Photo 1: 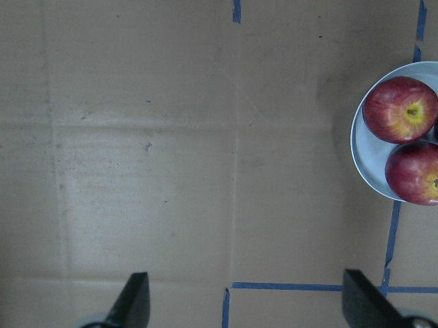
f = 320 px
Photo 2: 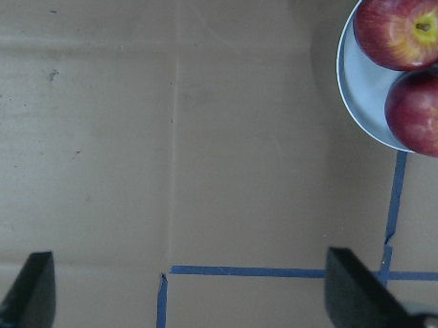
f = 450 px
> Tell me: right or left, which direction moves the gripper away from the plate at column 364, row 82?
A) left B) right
A) left
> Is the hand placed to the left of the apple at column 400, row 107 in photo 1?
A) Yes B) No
A) Yes
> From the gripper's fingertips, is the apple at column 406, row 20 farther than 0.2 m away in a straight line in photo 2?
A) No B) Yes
B) Yes
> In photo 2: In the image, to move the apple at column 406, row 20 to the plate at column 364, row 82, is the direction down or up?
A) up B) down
B) down
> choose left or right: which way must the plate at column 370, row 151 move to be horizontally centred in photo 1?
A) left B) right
A) left
